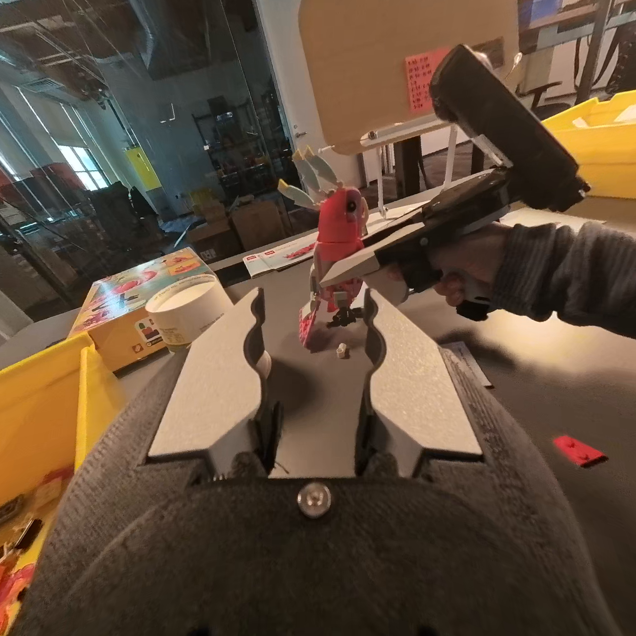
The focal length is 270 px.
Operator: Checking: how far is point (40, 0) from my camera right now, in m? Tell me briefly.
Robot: 2.97 m or so.
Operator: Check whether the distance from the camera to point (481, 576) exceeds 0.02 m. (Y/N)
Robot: Y
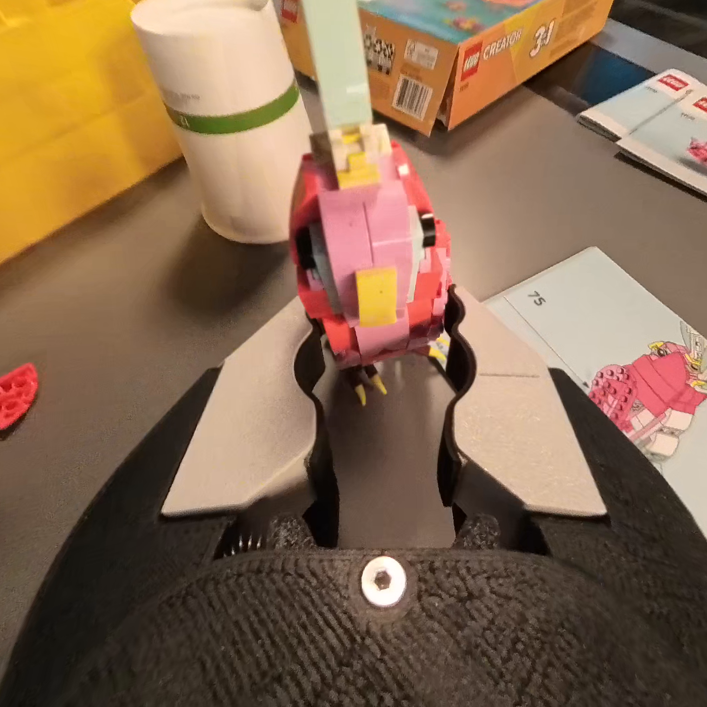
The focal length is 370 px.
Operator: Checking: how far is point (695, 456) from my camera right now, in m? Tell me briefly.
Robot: 0.15 m or so.
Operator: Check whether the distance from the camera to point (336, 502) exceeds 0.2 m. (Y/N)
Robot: N
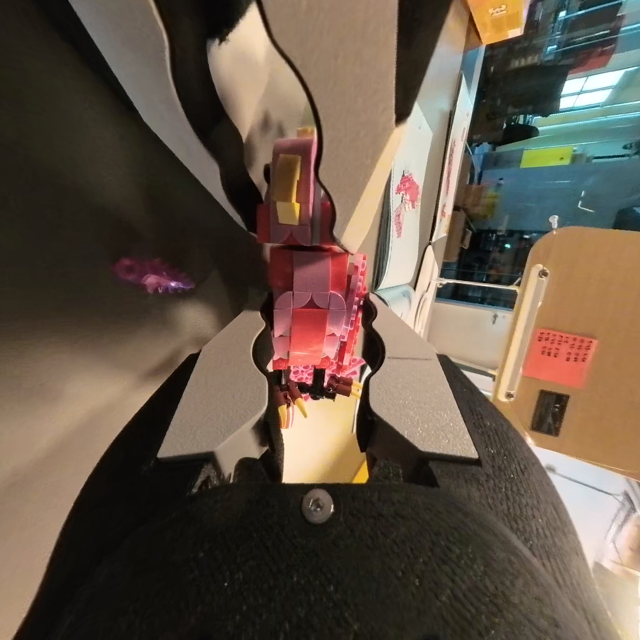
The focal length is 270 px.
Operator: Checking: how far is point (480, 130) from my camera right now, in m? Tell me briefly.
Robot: 3.56 m or so.
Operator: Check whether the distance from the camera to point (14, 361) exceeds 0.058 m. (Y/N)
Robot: Y
